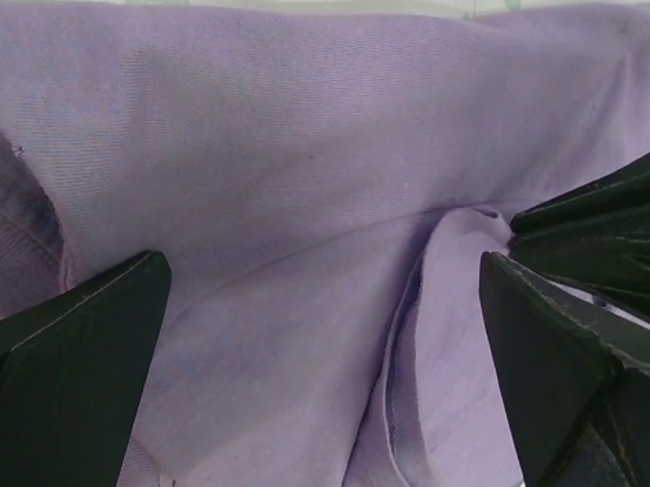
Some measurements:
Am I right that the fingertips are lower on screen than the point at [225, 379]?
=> no
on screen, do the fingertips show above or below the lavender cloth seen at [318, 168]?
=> below
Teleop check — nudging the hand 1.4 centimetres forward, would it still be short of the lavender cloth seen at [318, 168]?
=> yes
